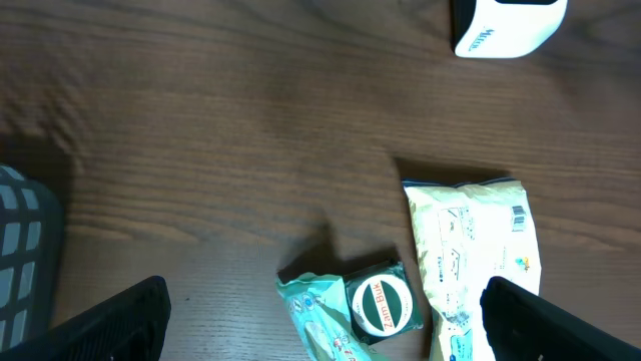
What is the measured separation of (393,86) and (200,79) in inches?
7.64

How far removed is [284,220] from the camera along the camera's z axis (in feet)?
1.037

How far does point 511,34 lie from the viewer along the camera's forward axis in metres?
0.311

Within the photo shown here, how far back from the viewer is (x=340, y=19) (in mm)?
338

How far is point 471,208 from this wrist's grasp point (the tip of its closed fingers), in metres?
0.223

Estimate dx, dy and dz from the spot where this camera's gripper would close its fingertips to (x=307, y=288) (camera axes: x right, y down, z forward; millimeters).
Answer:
(-11, 53, 169)

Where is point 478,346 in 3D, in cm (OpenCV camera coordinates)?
(13.6, 14.5, 28.3)

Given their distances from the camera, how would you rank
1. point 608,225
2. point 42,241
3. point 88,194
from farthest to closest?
point 608,225 > point 88,194 > point 42,241

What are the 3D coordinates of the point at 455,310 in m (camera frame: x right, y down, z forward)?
(0.112, 0.109, 0.274)

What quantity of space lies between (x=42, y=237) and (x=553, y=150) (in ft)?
1.609

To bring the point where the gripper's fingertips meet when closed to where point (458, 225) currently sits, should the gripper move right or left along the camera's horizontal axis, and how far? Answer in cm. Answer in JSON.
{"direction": "right", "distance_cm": 11.4}

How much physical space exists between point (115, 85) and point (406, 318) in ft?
1.153

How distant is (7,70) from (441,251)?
42.7cm

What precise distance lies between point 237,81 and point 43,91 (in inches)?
7.10

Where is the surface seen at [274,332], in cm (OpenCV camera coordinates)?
(-4.6, 14.3, 30.7)

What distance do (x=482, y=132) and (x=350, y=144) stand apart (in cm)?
14.3

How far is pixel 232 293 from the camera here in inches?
12.04

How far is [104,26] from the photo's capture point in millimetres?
313

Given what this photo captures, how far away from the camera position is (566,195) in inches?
13.69

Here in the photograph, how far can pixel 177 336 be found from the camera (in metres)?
0.298

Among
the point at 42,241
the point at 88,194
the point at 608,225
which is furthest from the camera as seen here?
the point at 608,225

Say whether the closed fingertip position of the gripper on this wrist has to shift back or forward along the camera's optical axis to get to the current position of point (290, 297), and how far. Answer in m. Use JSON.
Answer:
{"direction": "forward", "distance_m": 0.183}

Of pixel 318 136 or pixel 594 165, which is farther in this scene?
pixel 594 165

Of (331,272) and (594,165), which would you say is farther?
(594,165)

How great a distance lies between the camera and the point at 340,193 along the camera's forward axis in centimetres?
32.4

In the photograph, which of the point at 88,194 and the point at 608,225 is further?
the point at 608,225

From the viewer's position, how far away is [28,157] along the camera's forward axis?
0.297 meters
